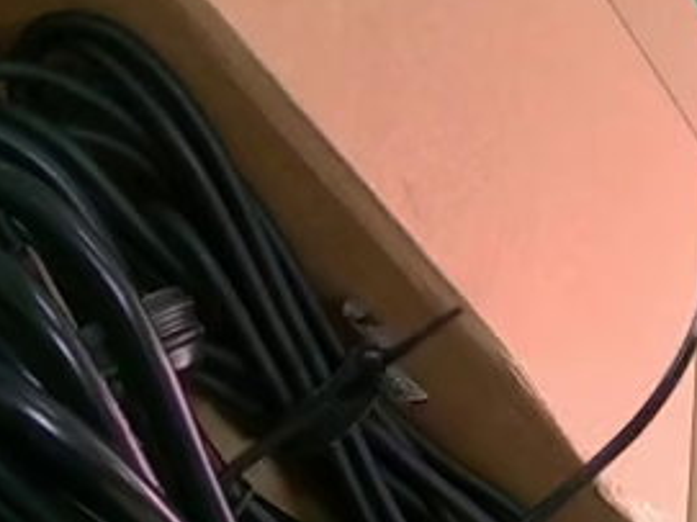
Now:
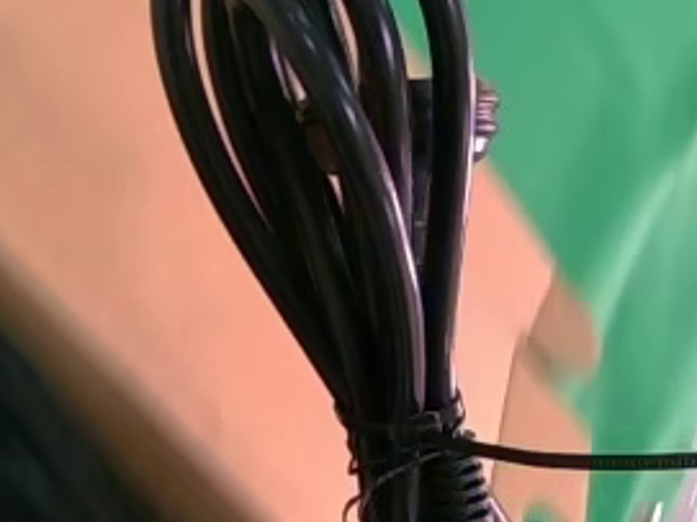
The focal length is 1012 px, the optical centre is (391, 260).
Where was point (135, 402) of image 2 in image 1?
[324, 162]
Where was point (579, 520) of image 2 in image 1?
out of view
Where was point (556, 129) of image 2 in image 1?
out of view
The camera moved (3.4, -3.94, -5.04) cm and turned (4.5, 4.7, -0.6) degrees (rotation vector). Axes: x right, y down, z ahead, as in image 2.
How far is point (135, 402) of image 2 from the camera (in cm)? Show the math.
Same point in image 1: (324, 162)
Lens distortion: small
With the camera's turn undone = (324, 162) rotated by (-4.5, -4.7, 0.6) degrees = (241, 240)
Disparity in y = 240 - 402 = -162 px
Pixels from centre = 240 - 260 = -20 px
Depth = (focal length * move down - pixels from centre * move ahead) / disparity = (1012 * (-3.94) - (-20) * (-5.04)) / (-162) = (-3987.28 - 100.8) / (-162) = -4088.08 / (-162) = 25.2 cm
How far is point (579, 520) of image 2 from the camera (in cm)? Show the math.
Same point in image 1: out of view, so can't triangulate
Estimated depth ≈ 40.1 cm
